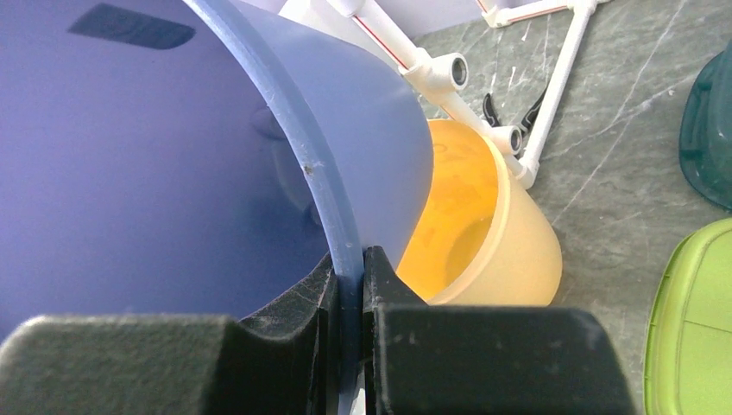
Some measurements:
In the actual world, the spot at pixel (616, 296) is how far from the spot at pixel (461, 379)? around 21.3 inches
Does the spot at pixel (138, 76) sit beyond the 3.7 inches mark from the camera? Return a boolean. true
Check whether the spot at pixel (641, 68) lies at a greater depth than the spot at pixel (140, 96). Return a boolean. true
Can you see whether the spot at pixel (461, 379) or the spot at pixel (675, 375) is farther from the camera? the spot at pixel (675, 375)
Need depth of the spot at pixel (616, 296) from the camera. around 18.5 inches
